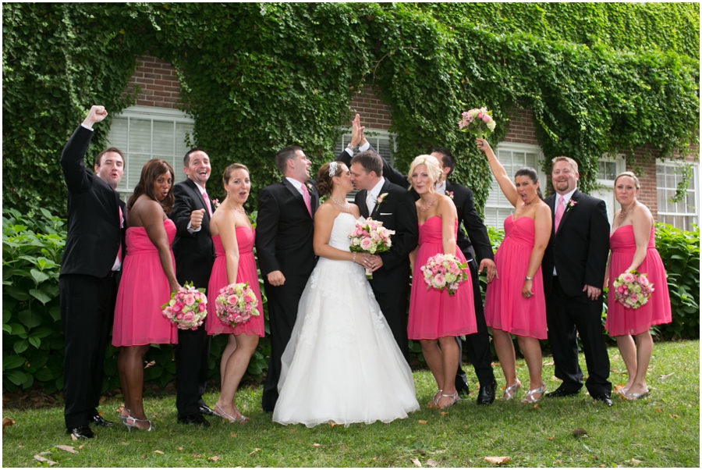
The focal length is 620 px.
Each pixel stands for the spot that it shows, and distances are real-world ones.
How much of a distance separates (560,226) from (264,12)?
6.36 m

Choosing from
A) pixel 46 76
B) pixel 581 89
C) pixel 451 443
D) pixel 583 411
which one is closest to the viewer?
pixel 451 443

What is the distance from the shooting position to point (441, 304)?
5.30 m

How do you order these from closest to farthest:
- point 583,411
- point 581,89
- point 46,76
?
point 583,411, point 46,76, point 581,89

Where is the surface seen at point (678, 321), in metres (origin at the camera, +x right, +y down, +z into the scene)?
(5.09, 1.34, 9.59)

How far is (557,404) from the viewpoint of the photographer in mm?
5316

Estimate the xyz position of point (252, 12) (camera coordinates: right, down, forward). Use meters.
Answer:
(-1.57, -3.52, 9.78)

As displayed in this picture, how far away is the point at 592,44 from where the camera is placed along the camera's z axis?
46.5ft

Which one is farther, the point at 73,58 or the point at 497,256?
the point at 73,58

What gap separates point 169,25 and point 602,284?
24.1 feet

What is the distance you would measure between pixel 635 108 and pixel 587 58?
1.66 meters

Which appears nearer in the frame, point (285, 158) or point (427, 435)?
point (427, 435)

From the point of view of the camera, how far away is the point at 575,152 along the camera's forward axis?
518 inches

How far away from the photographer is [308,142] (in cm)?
1027

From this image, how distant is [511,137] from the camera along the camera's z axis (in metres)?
13.1

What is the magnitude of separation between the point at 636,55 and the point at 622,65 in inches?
25.2

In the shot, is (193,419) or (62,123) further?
(62,123)

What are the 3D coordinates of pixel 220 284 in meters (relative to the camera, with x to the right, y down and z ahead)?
(-1.07, 0.41, 5.06)

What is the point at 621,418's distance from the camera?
485 cm

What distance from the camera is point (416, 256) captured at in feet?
18.2

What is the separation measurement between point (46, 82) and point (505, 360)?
23.8ft

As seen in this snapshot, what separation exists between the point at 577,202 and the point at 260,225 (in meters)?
2.84

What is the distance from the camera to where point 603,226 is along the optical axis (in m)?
5.47
